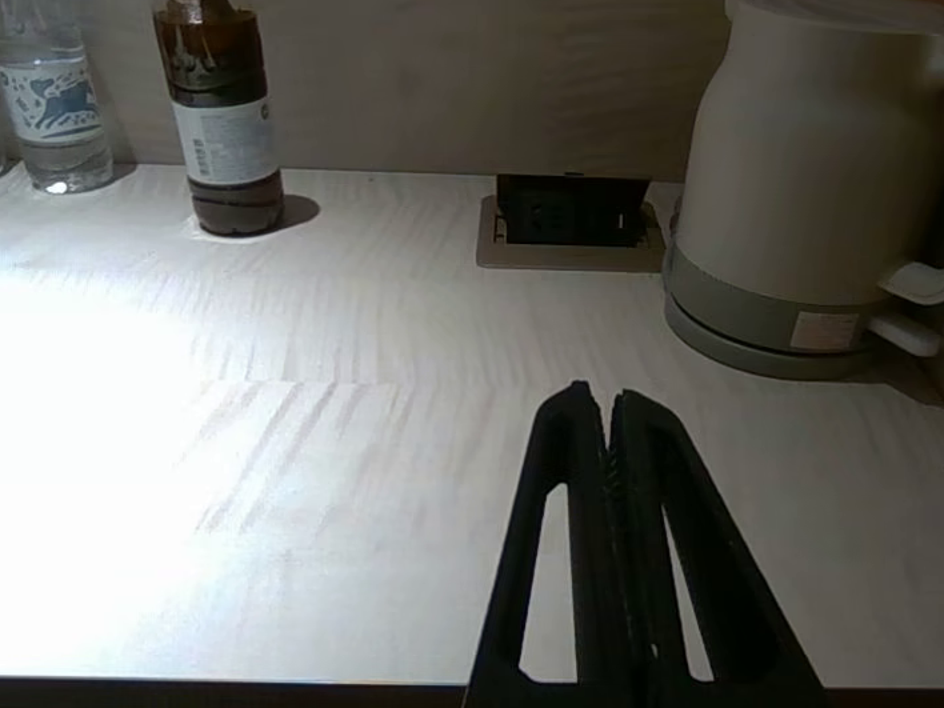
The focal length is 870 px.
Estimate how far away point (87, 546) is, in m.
0.37
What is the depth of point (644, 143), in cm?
71.8
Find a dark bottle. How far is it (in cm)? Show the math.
Position in the image: (206, 30)
Edge pixels: (173, 110), (266, 93)
Span in the image = sqrt((266 - 173)^2 + (110 - 93)^2) = 95 px
Real span: about 6.1 cm
Depth = focal length * real span / span in the image = 870 * 6.1 / 95 = 55.9 cm
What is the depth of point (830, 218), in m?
0.44
